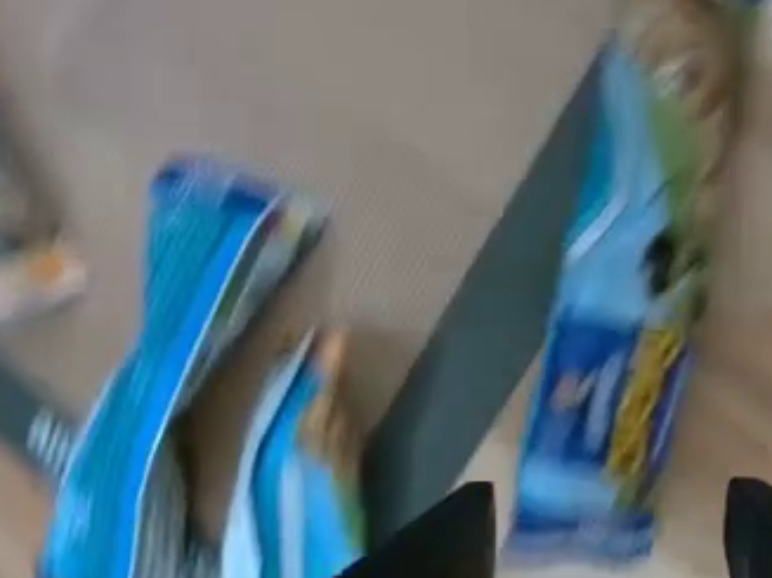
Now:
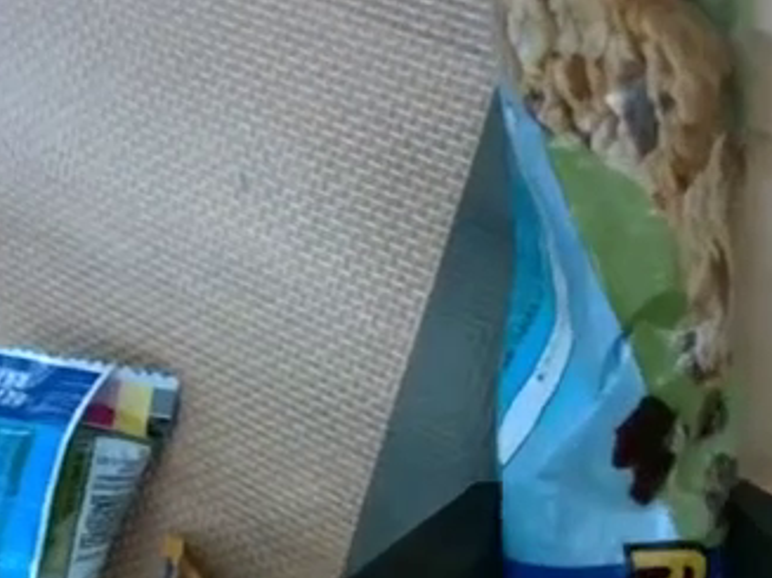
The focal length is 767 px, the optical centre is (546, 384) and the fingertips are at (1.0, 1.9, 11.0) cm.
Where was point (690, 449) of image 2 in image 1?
[681, 275]
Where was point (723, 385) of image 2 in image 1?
[707, 238]
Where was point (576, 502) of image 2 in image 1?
[613, 286]
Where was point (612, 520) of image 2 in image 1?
[632, 304]
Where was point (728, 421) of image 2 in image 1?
[706, 263]
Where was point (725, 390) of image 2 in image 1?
[708, 242]
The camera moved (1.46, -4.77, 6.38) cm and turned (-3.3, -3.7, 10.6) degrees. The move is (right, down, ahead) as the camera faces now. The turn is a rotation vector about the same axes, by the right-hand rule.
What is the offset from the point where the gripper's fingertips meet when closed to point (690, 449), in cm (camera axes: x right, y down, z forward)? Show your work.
Same point in image 1: (681, 275)
Lens distortion: small
With the camera's turn undone = (681, 275) rotated by (3.3, 3.7, -10.6) degrees = (707, 200)
Disparity in y = 200 - 449 = -249 px
Pixels from centre = 200 - 384 = -184 px
Depth = (focal length * move down - pixels from centre * move ahead) / disparity = (767 * (-4.77) - (-184) * 6.38) / (-249) = (-3658.59 - (-1173.92)) / (-249) = -2484.67 / (-249) = 10.0 cm
Right of the camera = (x - centre x) * depth / focal length = (690 - 546) * 10.0 / 767 = 1.9 cm
Down from the camera = (y - centre y) * depth / focal length = (449 - 384) * 10.0 / 767 = 0.8 cm
From the fingertips = (right, down, depth) - fingertips = (1.9, 0.8, 10.0) - (1.0, 1.9, 11.0) = (0.9, -1.1, -1.0) cm
Is that point where the fingertips would close? maybe
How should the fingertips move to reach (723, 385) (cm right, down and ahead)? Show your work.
Same point in image 1: (707, 238)
Lens distortion: small
With the camera's turn undone = (707, 238) rotated by (3.3, 3.7, -10.6) degrees = (727, 157)
Disparity in y = 157 - 385 = -228 px
Pixels from centre = 157 - 384 = -227 px
Depth = (focal length * move down - pixels from centre * move ahead) / disparity = (767 * (-4.77) - (-227) * 6.38) / (-228) = (-3658.59 - (-1448.26)) / (-228) = -2210.33 / (-228) = 9.7 cm
Right of the camera = (x - centre x) * depth / focal length = (723 - 546) * 9.7 / 767 = 2.2 cm
Down from the camera = (y - centre y) * depth / focal length = (385 - 384) * 9.7 / 767 = 0.0 cm
From the fingertips = (right, down, depth) - fingertips = (2.2, 0.0, 9.7) - (1.0, 1.9, 11.0) = (1.2, -1.9, -1.3) cm
Is that point where the fingertips would close? no
